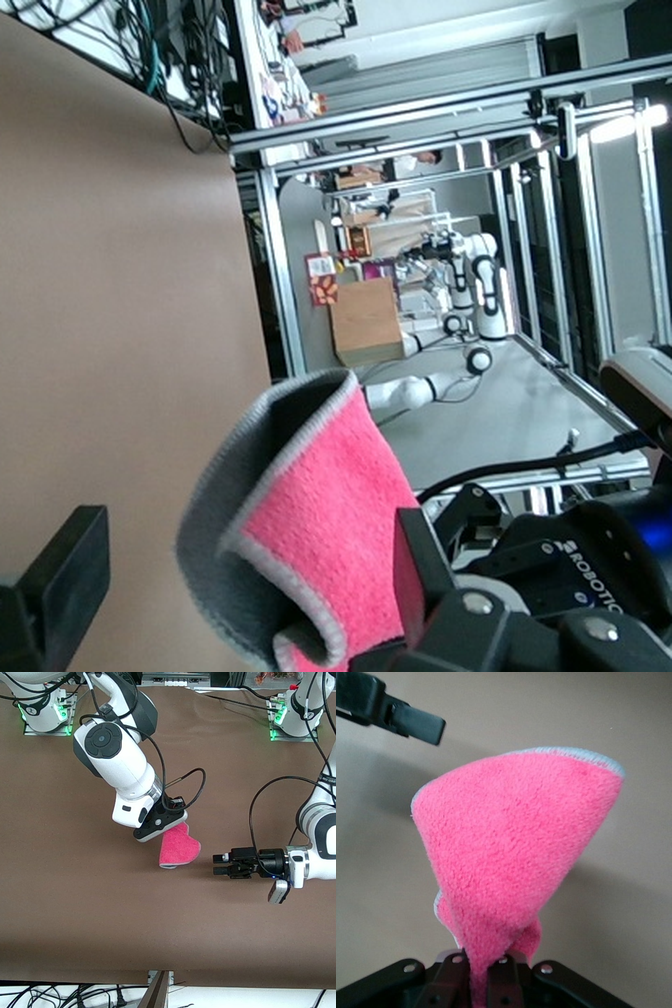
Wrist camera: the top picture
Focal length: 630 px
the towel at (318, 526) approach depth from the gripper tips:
1.3 cm.
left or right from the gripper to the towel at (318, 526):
Right.
